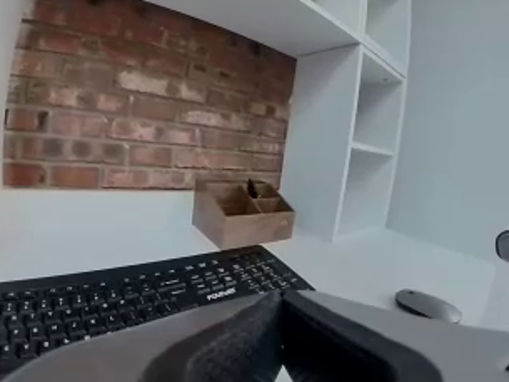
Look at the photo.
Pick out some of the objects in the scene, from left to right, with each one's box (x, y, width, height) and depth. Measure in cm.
- brown wooden box: [192, 182, 102, 67], 59.7 cm
- computer mouse: [396, 289, 66, 35], 31.7 cm

